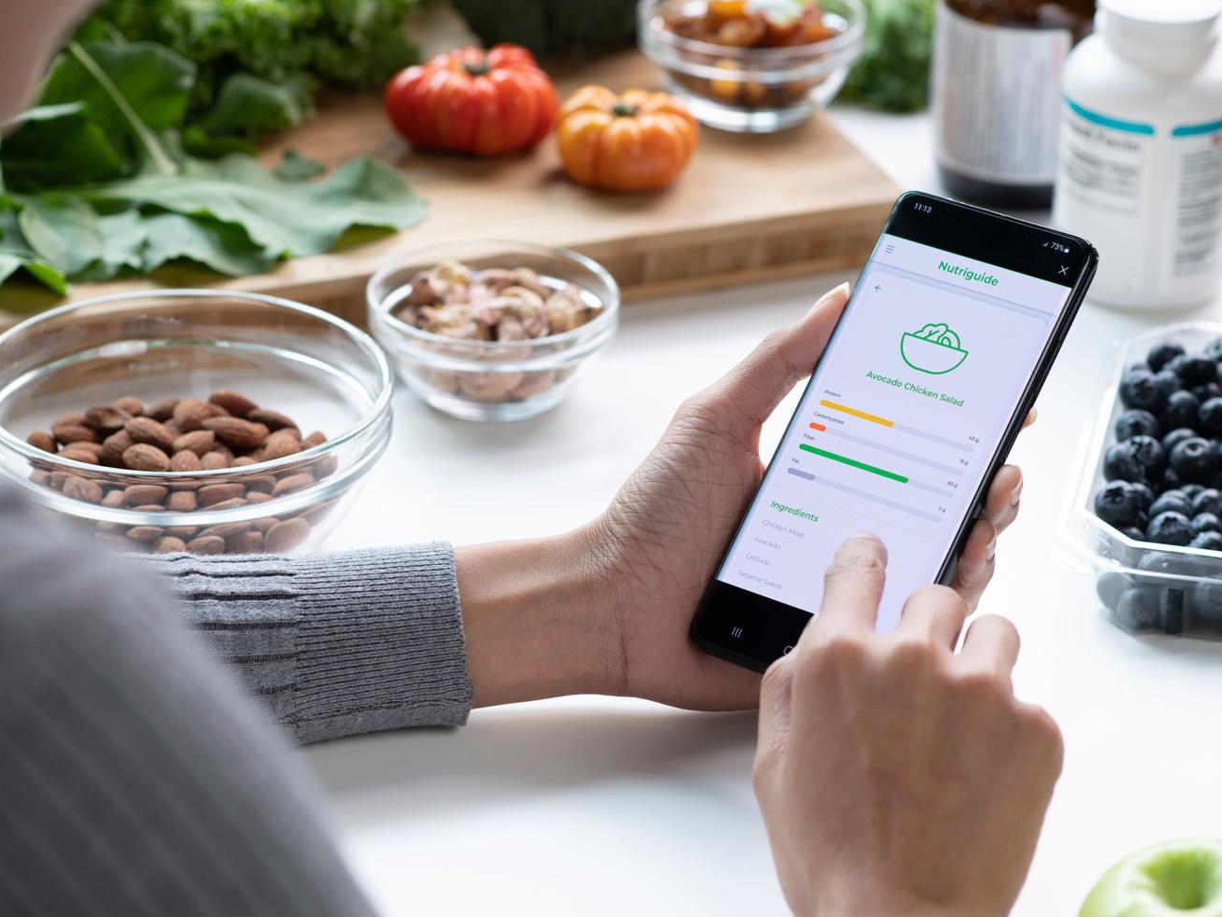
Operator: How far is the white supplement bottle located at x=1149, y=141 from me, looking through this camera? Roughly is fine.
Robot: approximately 96 cm
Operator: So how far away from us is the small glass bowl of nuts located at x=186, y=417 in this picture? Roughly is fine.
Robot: approximately 85 cm
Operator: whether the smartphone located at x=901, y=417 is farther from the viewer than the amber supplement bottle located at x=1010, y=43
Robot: no
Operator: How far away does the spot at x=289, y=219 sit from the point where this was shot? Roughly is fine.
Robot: approximately 100 cm
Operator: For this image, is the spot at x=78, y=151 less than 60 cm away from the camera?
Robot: no
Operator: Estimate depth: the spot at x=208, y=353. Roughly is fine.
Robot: approximately 91 cm
